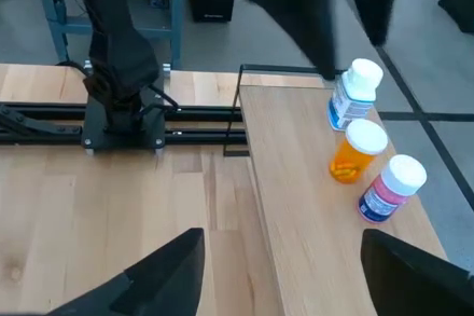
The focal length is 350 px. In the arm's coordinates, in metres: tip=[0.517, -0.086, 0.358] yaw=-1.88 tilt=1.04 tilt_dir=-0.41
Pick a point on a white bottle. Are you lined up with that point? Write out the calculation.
White bottle: pixel (353, 93)
Spot straight below the gripper: below the image
Offset right in the image ≈ 0.143 m
Offset up in the image ≈ 0.301 m
Image right, in the arm's axes = (cos(yaw), sin(yaw)) = (cos(-1.88), sin(-1.88)) = (-0.304, -0.953)
Image up, in the arm's axes = (-sin(yaw), cos(yaw)) = (0.953, -0.304)
Move = offset right × image right + offset up × image up = 0.143 × (-0.304, -0.953) + 0.301 × (0.953, -0.304) = (0.243, -0.228) m
Goal = tip + move = (0.517, -0.086) + (0.243, -0.228) = (0.760, -0.314) m
Length of the move = √(0.243² + (-0.228)²) = 0.333 m
Lined up (within 0.02 m)? 0.333 ≥ 0.02, so no
